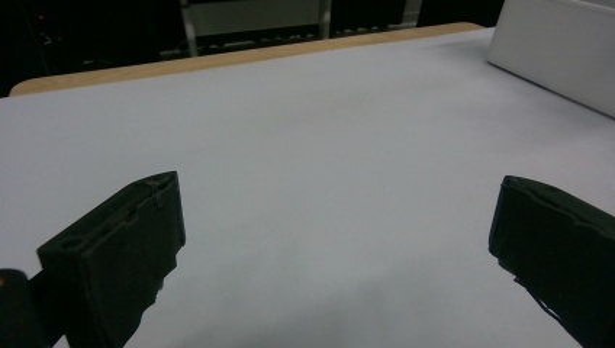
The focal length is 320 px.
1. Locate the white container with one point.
[559, 50]
